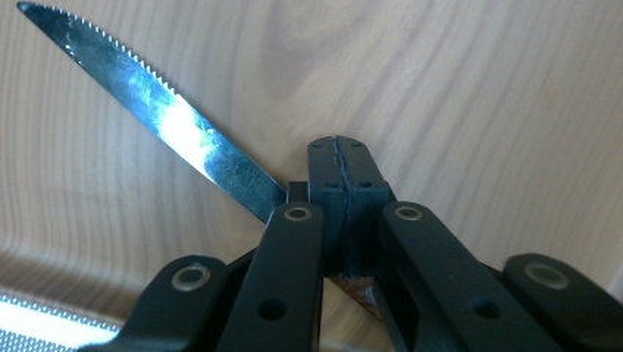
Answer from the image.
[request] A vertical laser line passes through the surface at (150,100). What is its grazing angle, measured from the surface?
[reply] 88°.
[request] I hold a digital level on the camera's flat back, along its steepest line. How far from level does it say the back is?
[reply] 10°.
